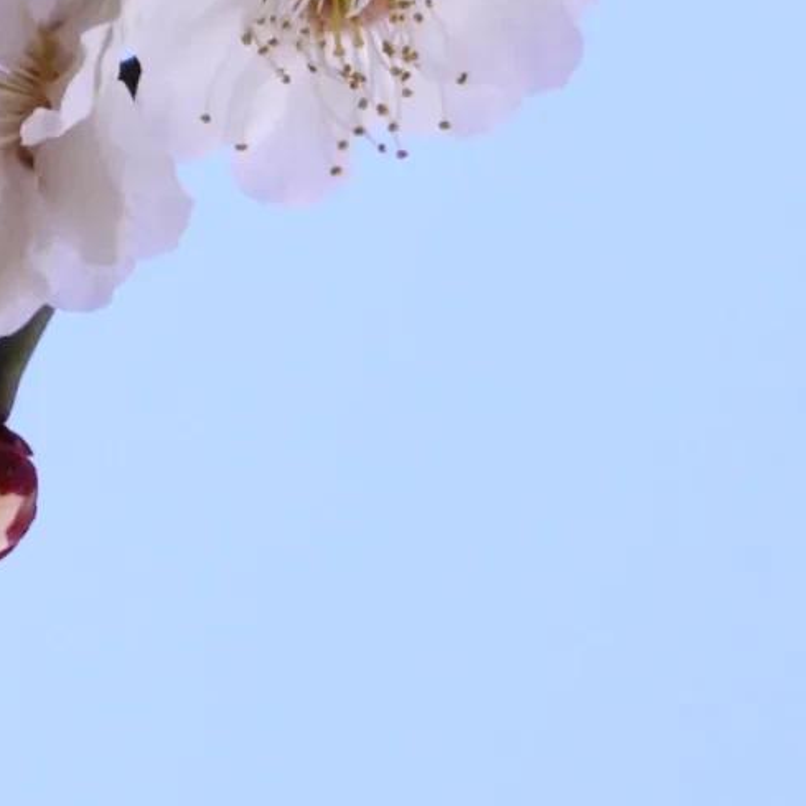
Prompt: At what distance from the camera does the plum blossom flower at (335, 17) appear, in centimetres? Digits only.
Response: 20.2

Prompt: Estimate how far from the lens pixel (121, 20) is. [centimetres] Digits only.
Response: 19.3

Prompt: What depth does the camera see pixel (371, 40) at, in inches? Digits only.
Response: 8.0

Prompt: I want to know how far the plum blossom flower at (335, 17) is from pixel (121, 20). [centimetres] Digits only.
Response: 1.4

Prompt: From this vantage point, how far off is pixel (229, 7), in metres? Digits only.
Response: 0.198

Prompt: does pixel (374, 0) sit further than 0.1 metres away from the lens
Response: Yes

